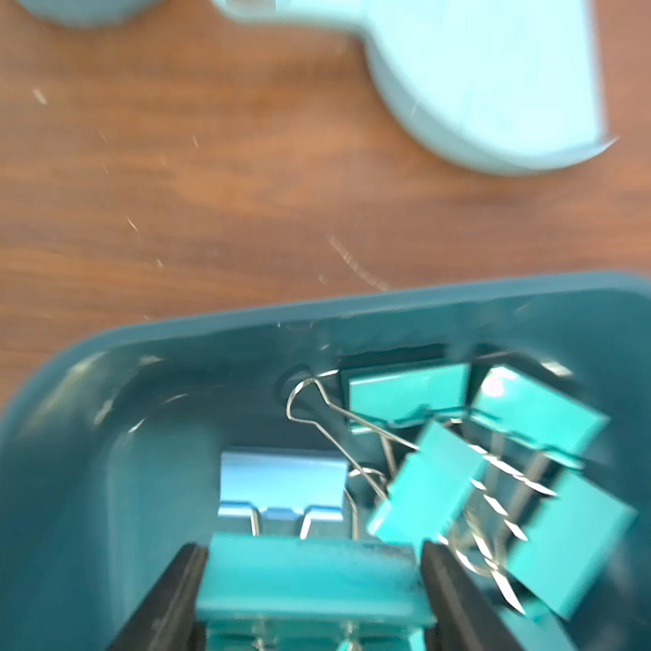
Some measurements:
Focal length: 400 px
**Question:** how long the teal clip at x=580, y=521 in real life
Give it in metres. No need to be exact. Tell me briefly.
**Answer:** Roughly 0.05 meters at its longest.

